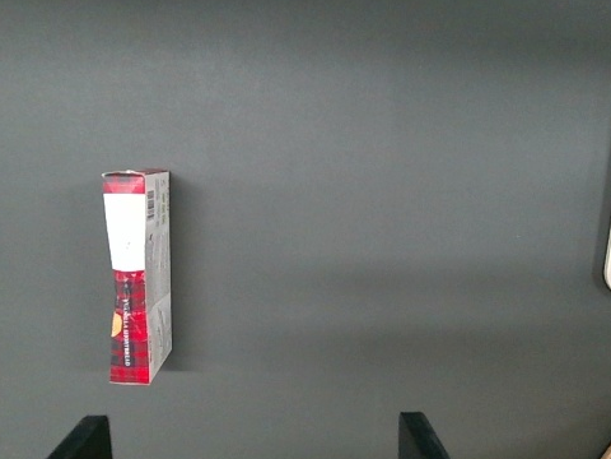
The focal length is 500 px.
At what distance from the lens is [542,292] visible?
1.846ft

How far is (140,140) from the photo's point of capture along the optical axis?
51.7 cm

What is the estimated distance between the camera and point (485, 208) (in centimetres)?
54.7

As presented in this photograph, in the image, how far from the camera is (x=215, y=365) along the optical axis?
0.554 m

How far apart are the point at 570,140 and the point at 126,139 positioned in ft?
1.547

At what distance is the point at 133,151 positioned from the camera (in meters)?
0.518

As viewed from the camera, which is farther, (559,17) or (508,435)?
(508,435)

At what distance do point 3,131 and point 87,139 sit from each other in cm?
8.8

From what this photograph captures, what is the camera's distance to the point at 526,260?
21.95 inches

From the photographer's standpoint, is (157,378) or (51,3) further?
(157,378)

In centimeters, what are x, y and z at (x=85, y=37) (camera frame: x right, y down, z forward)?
(-22.3, -19.4, 50.2)

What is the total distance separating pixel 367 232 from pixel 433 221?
0.240ft

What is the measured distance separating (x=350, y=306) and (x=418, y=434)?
433 millimetres

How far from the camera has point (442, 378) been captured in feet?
1.866

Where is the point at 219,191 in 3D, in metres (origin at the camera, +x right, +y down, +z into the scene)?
(-0.092, -0.040, 0.530)

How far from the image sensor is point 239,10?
1.665 feet

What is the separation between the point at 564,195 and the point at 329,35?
1.006 feet

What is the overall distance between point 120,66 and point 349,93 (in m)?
0.237

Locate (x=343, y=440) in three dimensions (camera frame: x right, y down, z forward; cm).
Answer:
(4.4, 25.0, 57.2)

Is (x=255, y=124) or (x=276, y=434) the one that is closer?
(x=255, y=124)

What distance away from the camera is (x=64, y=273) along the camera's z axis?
1.744 ft
